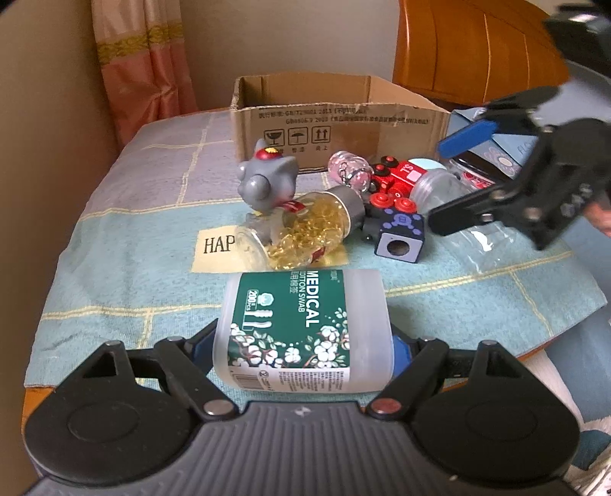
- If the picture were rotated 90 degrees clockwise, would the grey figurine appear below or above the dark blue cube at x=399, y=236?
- above
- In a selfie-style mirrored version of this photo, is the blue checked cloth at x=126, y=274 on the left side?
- no
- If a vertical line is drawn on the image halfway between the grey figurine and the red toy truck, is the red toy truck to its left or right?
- right
